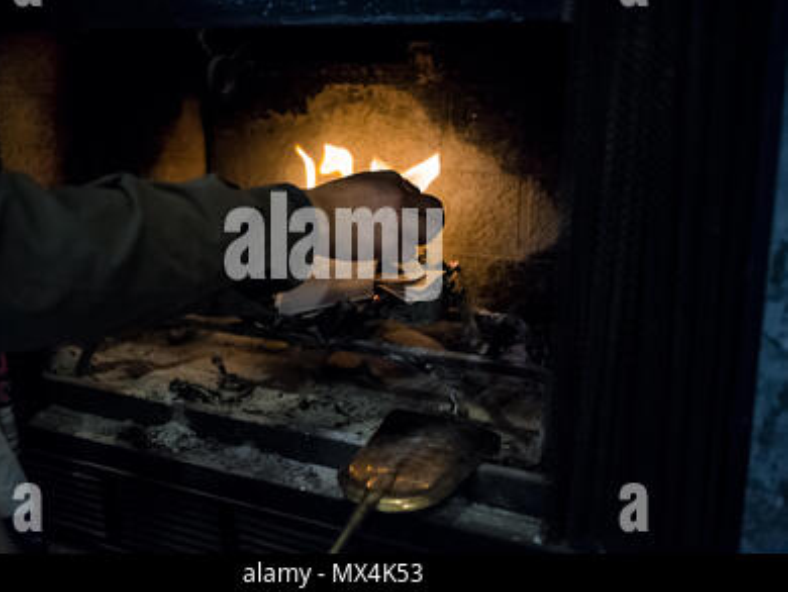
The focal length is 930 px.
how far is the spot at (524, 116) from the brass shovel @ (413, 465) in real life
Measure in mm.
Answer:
About 398 millimeters
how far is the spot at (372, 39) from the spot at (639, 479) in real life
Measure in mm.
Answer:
About 523 millimeters
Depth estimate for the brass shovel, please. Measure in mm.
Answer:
About 709 millimeters
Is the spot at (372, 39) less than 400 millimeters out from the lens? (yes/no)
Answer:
No
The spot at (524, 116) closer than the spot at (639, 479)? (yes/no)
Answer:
No
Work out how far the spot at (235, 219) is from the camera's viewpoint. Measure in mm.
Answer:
About 601 millimeters
